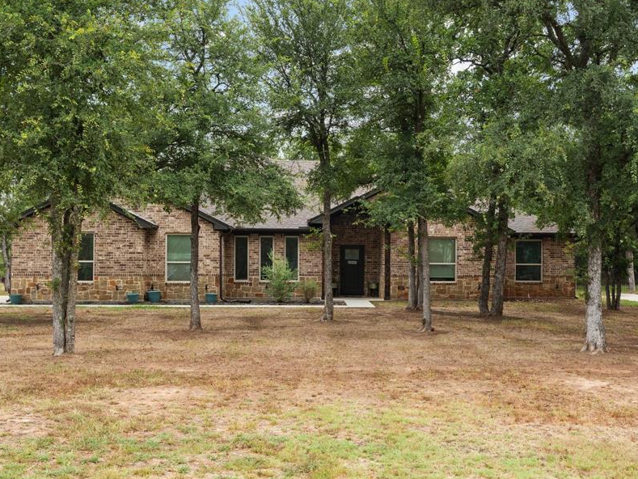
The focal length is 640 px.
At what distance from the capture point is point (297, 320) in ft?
60.3

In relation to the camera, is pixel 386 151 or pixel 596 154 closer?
pixel 596 154

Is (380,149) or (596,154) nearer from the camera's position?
(596,154)

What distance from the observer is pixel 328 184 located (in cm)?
1753

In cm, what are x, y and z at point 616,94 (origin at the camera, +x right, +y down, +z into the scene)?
(530, -258, 1140)

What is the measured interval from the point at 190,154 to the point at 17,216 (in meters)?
5.09

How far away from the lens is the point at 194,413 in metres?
7.10

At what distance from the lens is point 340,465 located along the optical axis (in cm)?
532

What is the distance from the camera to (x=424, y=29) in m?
15.3

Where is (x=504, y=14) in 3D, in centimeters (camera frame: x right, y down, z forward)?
(352, -427, 1220)

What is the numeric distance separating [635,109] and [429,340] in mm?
6267

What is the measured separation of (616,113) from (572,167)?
4.56 ft

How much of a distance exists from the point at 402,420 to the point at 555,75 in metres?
9.83

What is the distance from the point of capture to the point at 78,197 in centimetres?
1074

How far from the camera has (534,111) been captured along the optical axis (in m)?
12.3

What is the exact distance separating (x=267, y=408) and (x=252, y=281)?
60.8ft

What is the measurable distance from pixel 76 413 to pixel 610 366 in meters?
8.24

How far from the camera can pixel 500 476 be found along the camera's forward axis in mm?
5059

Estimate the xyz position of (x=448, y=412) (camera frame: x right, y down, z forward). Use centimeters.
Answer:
(147, 196, 721)

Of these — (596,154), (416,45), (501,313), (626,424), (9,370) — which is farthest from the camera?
(501,313)

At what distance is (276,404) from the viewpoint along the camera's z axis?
7605 millimetres

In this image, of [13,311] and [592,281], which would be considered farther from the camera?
[13,311]

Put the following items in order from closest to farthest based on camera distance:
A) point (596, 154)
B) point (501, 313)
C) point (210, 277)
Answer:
1. point (596, 154)
2. point (501, 313)
3. point (210, 277)
